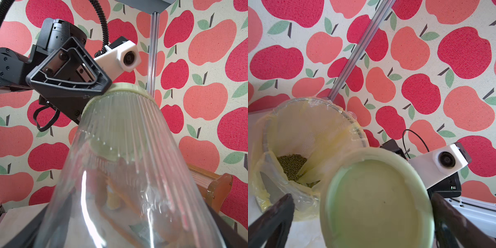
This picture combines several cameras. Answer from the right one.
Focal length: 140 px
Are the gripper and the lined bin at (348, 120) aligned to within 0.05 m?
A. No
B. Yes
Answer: A
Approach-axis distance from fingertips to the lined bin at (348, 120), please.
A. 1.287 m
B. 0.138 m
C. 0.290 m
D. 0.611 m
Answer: C
